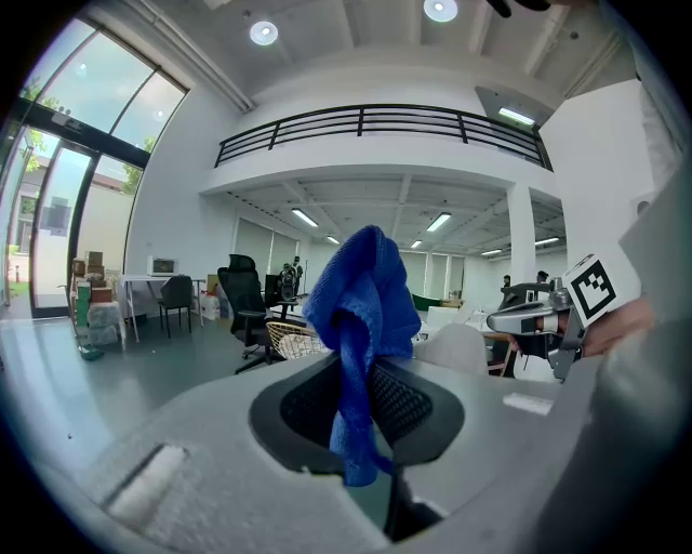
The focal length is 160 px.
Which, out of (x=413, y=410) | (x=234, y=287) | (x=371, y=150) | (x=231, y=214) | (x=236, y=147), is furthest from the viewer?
(x=231, y=214)

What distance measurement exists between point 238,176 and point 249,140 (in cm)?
105.5

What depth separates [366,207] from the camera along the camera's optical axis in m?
3.640

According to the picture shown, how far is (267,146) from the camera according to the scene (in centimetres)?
226.4

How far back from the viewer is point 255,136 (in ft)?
7.606

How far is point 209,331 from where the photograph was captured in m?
1.990

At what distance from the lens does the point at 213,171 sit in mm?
2340

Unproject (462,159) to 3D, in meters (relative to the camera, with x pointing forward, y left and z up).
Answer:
(1.512, -1.399, 1.414)

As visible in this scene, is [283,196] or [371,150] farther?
[283,196]

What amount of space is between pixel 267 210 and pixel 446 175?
14.659ft

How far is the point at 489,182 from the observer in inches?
60.98

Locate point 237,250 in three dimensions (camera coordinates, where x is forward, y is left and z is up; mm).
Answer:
(3846, 2926, 652)

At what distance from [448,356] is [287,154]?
9.606 ft

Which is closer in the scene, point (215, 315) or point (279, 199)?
point (215, 315)

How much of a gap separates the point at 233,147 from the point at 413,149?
3.468m

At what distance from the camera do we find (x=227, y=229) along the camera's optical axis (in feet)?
11.066

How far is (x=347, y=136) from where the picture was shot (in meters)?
1.991

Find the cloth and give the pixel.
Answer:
(362, 315)
